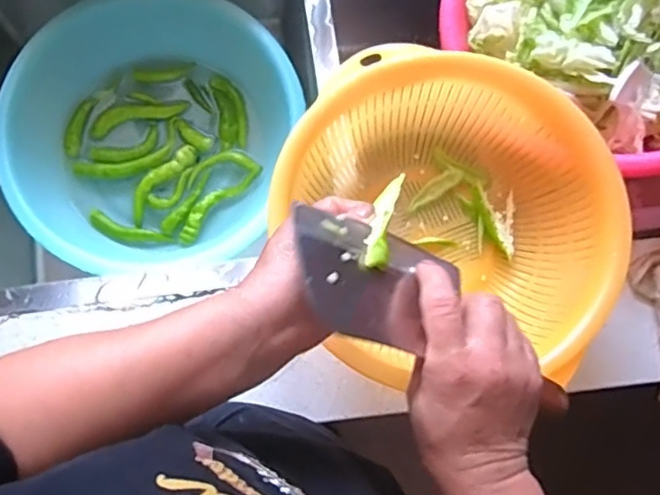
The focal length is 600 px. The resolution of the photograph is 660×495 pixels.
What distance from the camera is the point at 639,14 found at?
569mm

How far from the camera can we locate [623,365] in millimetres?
598

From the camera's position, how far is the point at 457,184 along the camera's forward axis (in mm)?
576

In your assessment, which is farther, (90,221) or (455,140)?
(90,221)

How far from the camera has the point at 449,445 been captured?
14.27 inches

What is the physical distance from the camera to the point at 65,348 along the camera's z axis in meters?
0.349

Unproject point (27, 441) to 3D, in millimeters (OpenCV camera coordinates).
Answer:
(-167, 107, 317)

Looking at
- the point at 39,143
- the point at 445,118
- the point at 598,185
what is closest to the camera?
the point at 598,185

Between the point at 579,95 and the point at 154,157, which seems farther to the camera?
the point at 154,157

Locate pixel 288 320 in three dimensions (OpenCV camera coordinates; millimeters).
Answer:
(-25, 43, 352)

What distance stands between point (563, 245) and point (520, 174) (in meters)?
0.079

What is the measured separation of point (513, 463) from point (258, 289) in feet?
0.598

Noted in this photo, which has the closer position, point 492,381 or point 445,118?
point 492,381

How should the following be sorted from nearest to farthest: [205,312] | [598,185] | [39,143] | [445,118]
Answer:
[205,312] < [598,185] < [445,118] < [39,143]

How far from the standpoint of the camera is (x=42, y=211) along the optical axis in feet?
2.136

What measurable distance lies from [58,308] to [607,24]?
0.567 metres

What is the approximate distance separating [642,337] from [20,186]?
2.138 feet

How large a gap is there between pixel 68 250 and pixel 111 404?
377 millimetres

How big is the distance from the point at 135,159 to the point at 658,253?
57.0cm

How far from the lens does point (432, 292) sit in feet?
1.242

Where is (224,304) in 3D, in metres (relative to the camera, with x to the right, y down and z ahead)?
(-0.063, 0.034, 0.353)

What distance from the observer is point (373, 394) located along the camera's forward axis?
1.820 ft

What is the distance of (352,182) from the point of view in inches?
23.01
